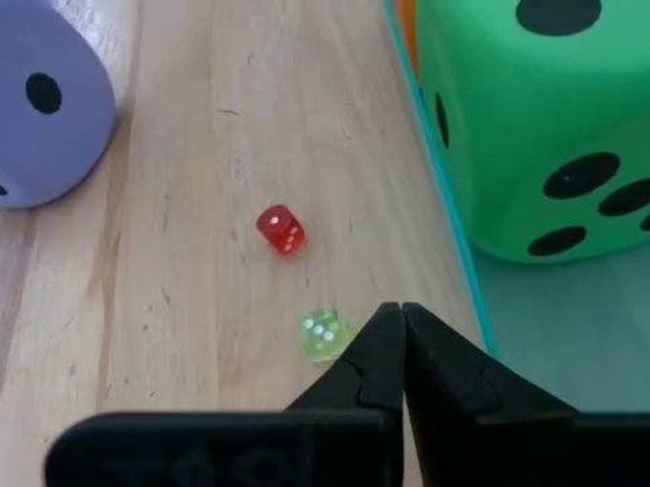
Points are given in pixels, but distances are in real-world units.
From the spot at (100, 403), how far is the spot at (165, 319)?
About 0.036 m, straight-line.
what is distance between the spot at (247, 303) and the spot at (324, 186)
Looks like 0.057 m.
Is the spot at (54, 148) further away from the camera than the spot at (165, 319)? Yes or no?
Yes
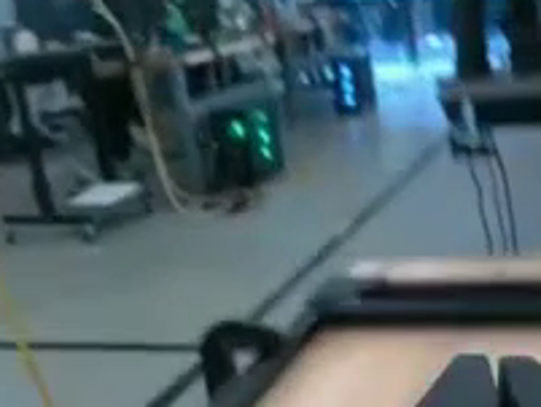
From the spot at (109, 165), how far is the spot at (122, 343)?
About 1.931 m, straight-line.
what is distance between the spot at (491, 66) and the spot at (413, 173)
Looks like 3.483 m.
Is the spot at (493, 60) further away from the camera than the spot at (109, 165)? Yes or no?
No
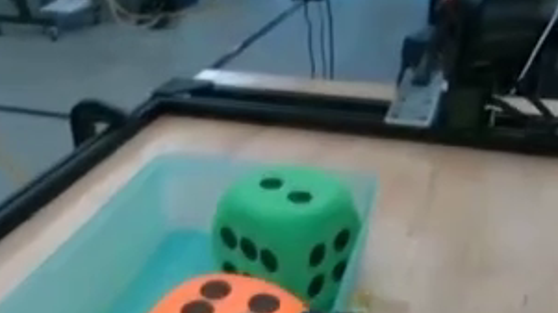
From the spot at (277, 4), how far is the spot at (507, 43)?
About 4.394 m, straight-line.
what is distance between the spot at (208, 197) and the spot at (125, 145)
Looks like 0.220 m.
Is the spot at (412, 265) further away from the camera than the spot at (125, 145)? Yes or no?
No
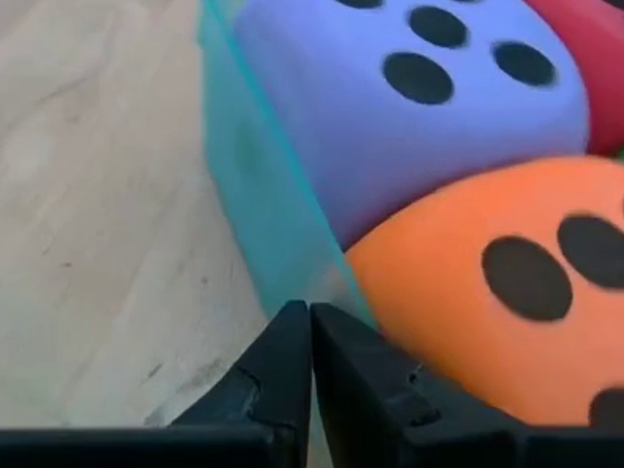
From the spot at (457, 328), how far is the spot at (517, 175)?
About 0.039 m, straight-line.
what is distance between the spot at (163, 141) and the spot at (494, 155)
Looks like 0.124 m.
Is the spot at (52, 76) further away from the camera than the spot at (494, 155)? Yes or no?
Yes
